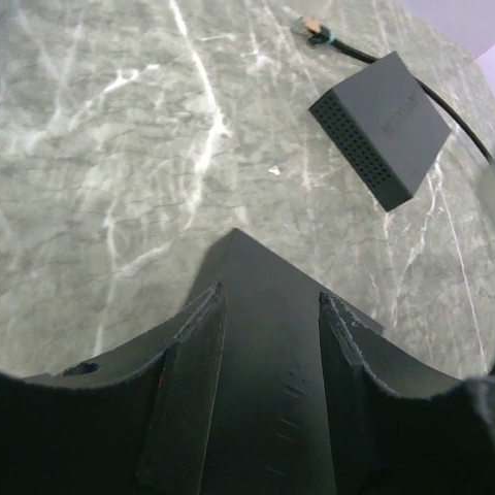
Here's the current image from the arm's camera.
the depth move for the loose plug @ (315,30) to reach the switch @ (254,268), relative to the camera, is closer
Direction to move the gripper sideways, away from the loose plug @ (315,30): left.
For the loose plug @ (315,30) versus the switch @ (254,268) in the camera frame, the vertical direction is up.
